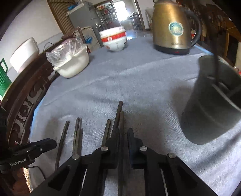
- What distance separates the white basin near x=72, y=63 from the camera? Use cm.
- That's 29.6 cm.
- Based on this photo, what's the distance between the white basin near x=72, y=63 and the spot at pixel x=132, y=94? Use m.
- Around 0.279 m, point to point.
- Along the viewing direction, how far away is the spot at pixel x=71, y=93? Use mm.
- The depth is 269 mm.
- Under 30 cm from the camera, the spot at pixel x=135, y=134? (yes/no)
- yes
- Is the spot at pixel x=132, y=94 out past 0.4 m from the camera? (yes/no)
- no
